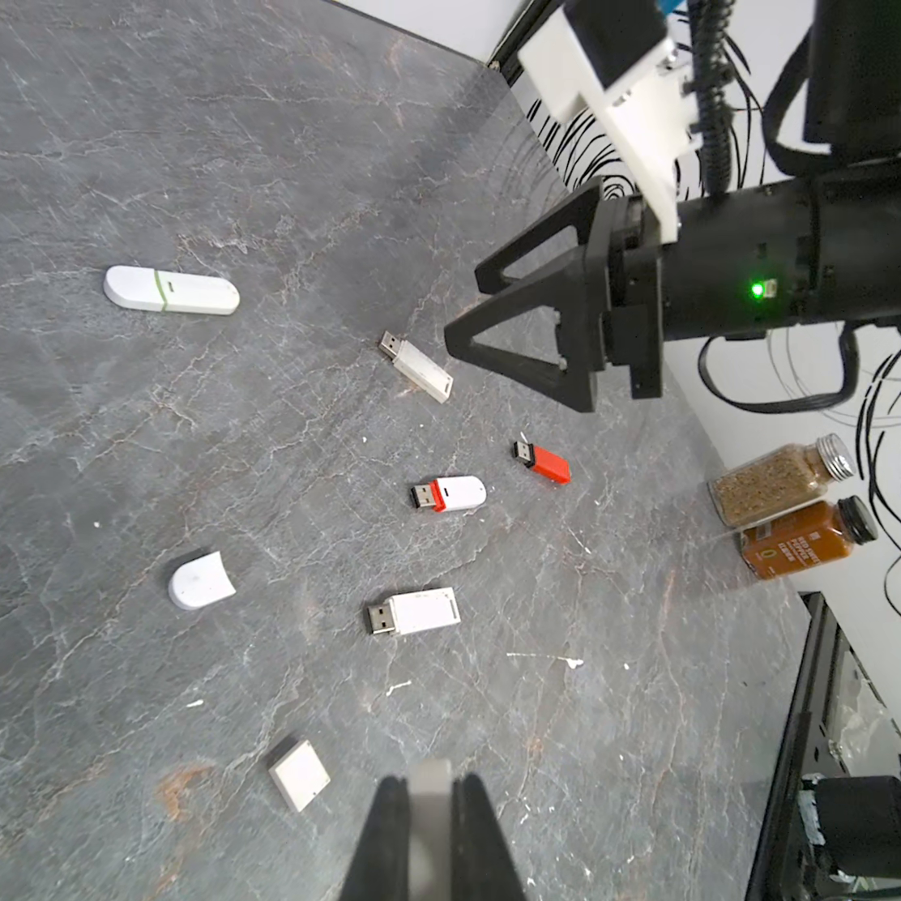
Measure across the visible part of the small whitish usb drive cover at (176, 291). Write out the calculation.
Physical size ≈ 5.9 cm
Edges: (104, 284), (238, 298)
Apparent size = √((238 − 104)² + (298 − 284)²) = 135 px
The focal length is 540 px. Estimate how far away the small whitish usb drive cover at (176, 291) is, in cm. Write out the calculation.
Distance = focal length × physical size / apparent size = 540 × 5.9 / 135 = 23.6 cm
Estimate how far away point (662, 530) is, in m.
0.477
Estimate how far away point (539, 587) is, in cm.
34.5
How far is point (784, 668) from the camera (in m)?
0.529
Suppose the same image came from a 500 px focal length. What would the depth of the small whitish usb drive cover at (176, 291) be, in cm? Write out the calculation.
Distance = focal length × physical size / apparent size = 500 × 5.9 / 135 = 21.9 cm
